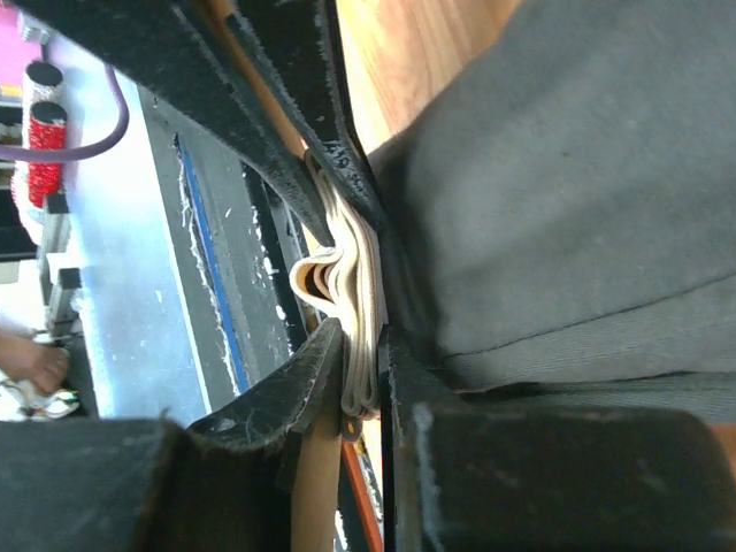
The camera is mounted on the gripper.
(1) Pick the farther one: pixel column 139, row 41 or pixel column 536, row 254.
Solution: Pixel column 536, row 254
(2) What's the range from the camera to the grey cloth at column 650, row 196? [millimetres] Roughly is fine. Say it as you would aloud.
Solution: Eighty-eight millimetres
(3) What depth does the camera see pixel column 143, row 64 at? [millimetres] Roughly is fine. Say it as you would aloud.
Solution: Eighty-seven millimetres
(4) Looking at this photo, is pixel column 6, row 290 farther from the camera than pixel column 551, row 43? Yes or no?
Solution: Yes
(5) How much distance separates the camera from pixel column 385, row 227? [millimetres] Roughly is fine. Say it as you would aloud.
Solution: One hundred forty-four millimetres
(6) What's the camera's distance to pixel column 286, row 136? [millimetres] Roughly is fine. Say it as you would aloud.
Solution: One hundred thirteen millimetres
